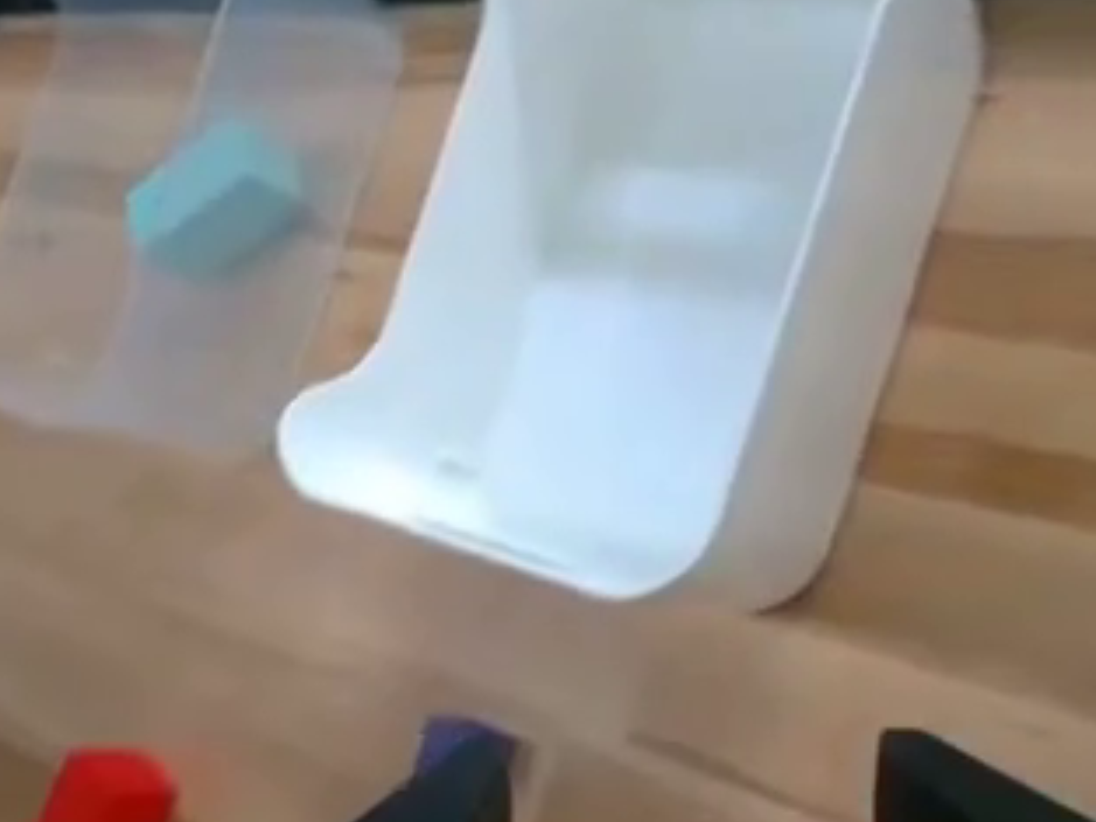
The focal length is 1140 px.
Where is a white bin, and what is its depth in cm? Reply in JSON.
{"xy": [597, 421], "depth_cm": 35.3}
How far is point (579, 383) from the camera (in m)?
0.357
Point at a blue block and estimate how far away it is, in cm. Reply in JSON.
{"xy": [215, 208], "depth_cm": 41.5}
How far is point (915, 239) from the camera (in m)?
0.296
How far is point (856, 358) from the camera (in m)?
0.283
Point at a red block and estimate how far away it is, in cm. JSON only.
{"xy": [106, 813], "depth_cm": 40.3}
